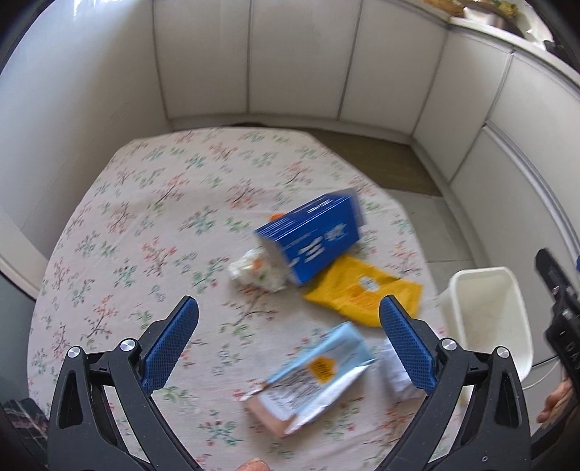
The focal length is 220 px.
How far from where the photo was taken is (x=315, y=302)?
0.225m

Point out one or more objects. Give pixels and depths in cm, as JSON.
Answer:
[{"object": "box", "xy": [312, 236], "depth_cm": 22.4}, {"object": "pouch", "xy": [363, 290], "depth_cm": 23.7}, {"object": "crumpled wrapper", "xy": [259, 270], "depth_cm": 22.5}, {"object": "counter", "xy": [145, 203], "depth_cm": 28.7}, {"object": "packet", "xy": [312, 377], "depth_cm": 16.1}]

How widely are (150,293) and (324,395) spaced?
214mm

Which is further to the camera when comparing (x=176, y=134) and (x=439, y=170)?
(x=439, y=170)

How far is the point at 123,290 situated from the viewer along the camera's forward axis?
0.213 meters

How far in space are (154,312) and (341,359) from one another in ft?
0.657

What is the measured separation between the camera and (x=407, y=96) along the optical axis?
0.762 meters

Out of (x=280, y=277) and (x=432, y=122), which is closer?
(x=280, y=277)

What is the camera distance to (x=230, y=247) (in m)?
0.267

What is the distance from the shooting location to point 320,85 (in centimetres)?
76.1

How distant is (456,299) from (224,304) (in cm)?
29.9

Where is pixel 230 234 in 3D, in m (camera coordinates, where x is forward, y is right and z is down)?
(0.278, -0.076, -0.004)

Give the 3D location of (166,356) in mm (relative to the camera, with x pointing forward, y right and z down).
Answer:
(68, -48, 46)

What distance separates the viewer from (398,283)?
24.2cm

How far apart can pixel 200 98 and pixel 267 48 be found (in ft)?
1.179

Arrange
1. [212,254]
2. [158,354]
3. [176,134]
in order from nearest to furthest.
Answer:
1. [158,354]
2. [212,254]
3. [176,134]

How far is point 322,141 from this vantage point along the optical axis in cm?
90.7

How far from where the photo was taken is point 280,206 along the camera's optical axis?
12.22 inches
